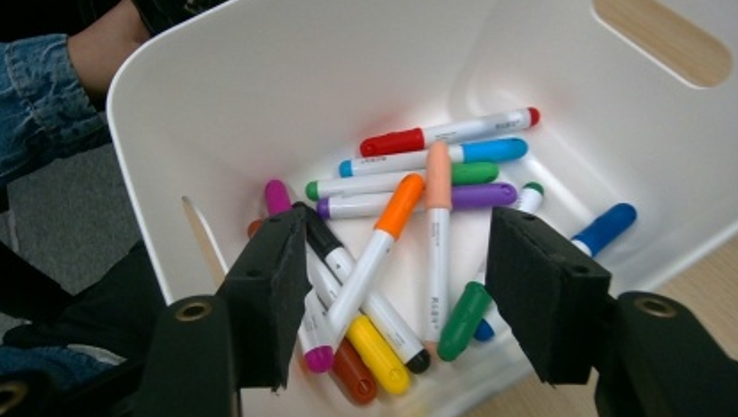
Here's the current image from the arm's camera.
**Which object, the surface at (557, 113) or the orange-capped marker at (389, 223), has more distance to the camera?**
the surface at (557, 113)

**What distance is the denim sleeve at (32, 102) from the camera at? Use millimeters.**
264 mm

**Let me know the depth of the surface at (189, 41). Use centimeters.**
17.4 cm

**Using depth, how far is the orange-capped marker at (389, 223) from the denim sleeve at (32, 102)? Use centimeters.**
26.0 cm

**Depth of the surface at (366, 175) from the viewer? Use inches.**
10.9 in

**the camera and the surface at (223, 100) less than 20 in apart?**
yes

